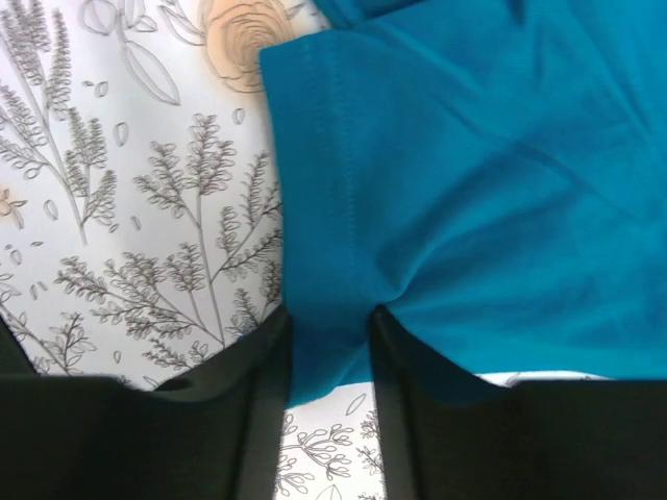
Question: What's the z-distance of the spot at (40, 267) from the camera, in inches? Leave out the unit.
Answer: 5.6

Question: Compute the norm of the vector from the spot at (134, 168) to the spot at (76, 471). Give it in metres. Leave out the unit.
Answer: 0.118

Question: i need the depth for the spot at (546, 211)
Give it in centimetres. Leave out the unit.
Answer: 12.7

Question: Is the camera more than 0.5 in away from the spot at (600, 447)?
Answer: Yes.

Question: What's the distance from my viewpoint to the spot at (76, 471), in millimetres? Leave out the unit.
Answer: 29

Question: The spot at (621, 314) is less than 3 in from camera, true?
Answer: No.

